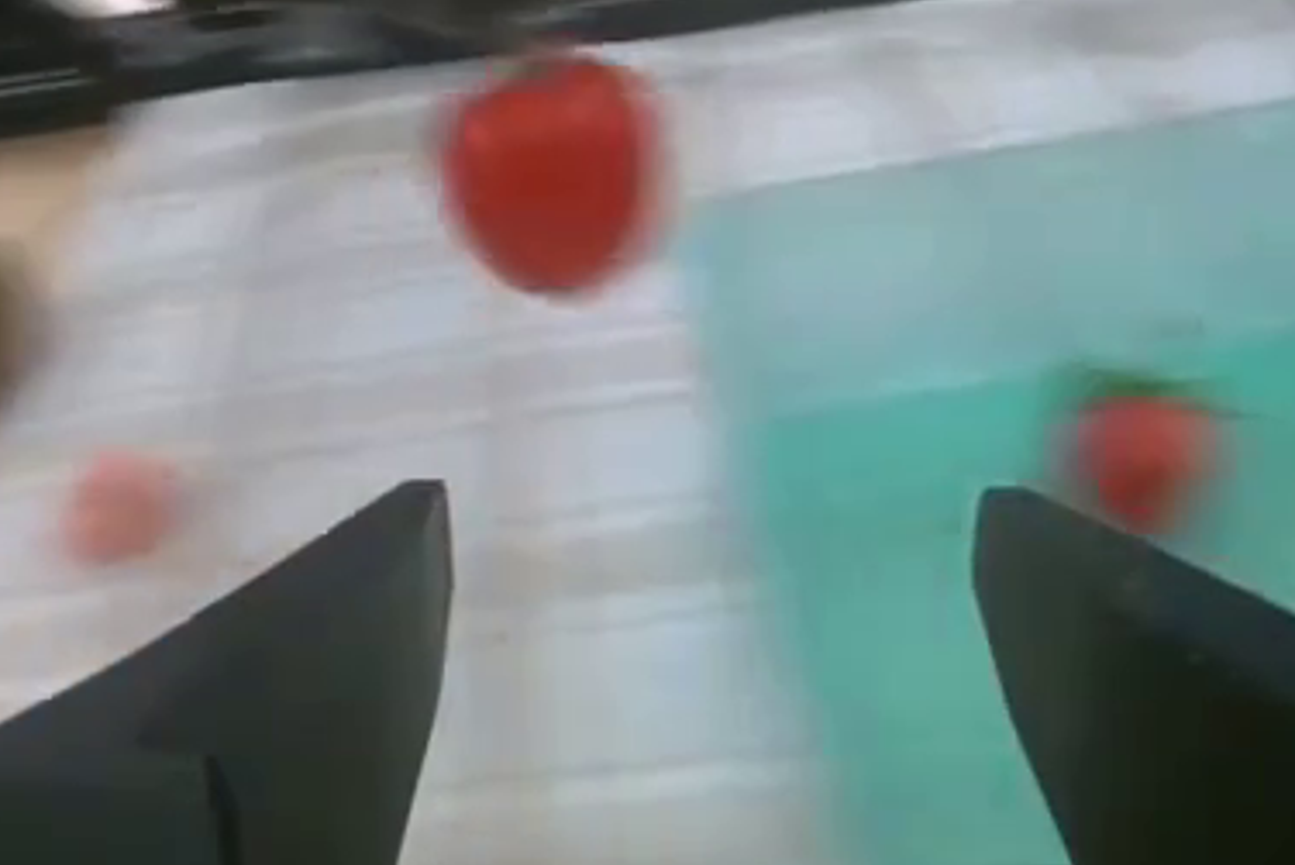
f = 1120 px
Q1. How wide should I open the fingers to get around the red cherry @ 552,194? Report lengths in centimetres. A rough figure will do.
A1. 2cm.

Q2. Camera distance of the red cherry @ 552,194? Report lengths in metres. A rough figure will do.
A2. 0.11m.

